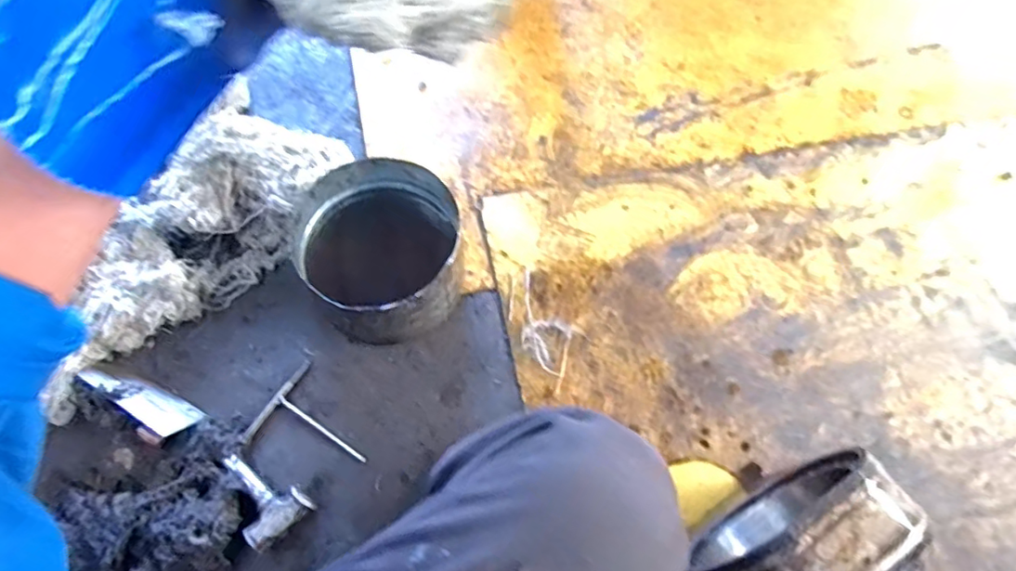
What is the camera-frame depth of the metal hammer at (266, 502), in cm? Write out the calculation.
Opposite edges: (224, 458), (286, 532)
True size across the line of sight ~ 14.1 cm
Size in the image = sqrt((286 - 224)**2 + (532 - 458)**2) = 97 px
Focal length ~ 570 px
Distance = focal length * true size / size in the image = 570 * 14.1 / 97 = 82.9 cm
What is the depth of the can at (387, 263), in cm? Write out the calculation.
Opposite edges: (377, 158), (377, 344)
True size across the line of sight ~ 29.5 cm
Size in the image = 344 - 158 = 186 px
Distance = focal length * true size / size in the image = 570 * 29.5 / 186 = 90.4 cm
